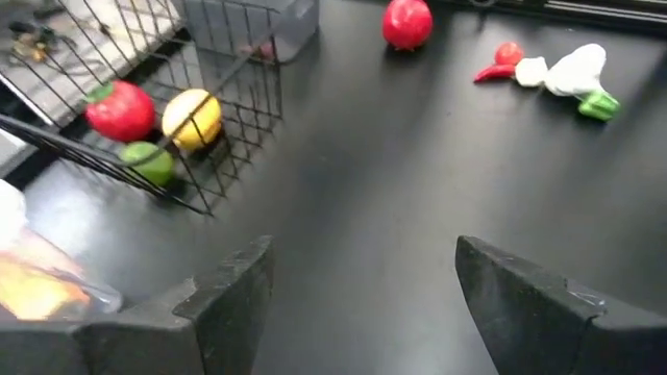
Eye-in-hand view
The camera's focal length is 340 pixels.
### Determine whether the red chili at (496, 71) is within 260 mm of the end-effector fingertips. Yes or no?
no

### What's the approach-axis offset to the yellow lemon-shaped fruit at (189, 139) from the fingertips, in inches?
roughly 10.5 in

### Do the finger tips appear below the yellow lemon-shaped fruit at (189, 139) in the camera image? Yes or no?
yes

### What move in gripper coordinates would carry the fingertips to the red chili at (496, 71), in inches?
right: 7.8 in; up: 2.1 in; forward: 14.5 in

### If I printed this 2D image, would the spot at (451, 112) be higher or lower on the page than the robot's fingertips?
higher

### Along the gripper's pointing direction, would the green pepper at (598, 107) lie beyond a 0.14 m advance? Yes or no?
yes

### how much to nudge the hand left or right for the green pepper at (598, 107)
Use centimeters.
right: 28.6 cm

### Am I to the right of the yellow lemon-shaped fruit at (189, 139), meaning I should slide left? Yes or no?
yes

